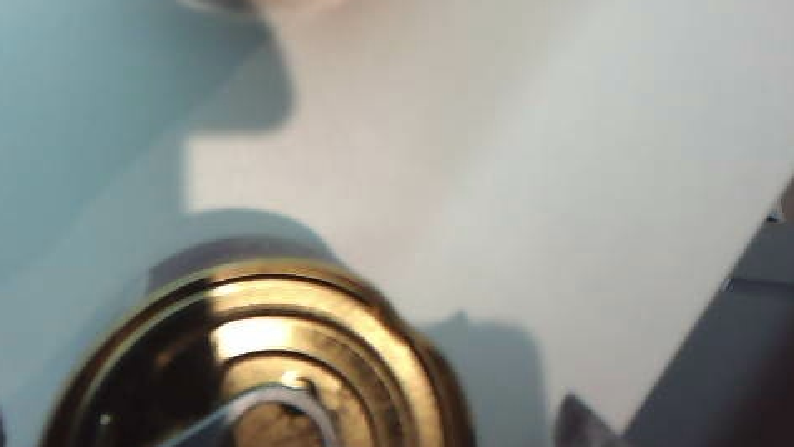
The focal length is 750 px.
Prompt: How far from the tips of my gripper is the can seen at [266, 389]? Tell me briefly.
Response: The gap between the jaw tips and the can seen at [266, 389] is about 0.5 cm.

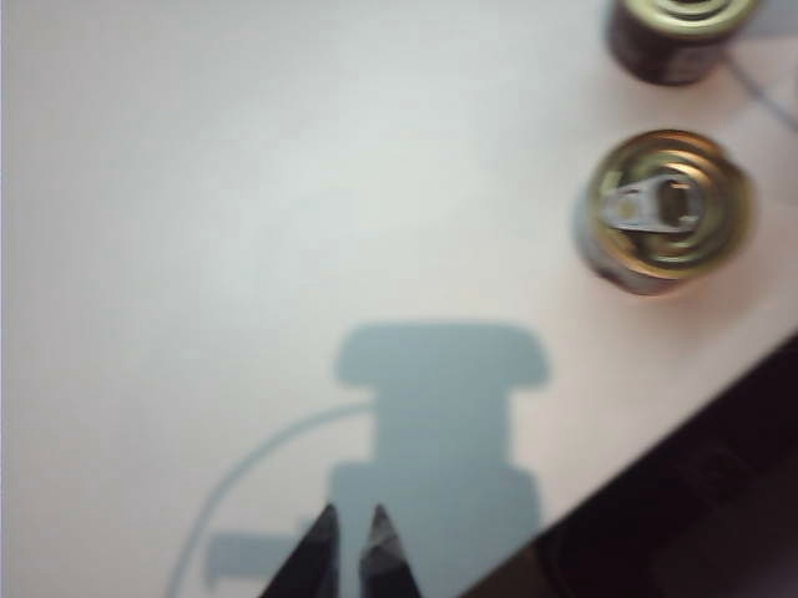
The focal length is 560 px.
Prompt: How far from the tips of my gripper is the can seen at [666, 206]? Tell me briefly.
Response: The gap between the jaw tips and the can seen at [666, 206] is about 15.8 cm.

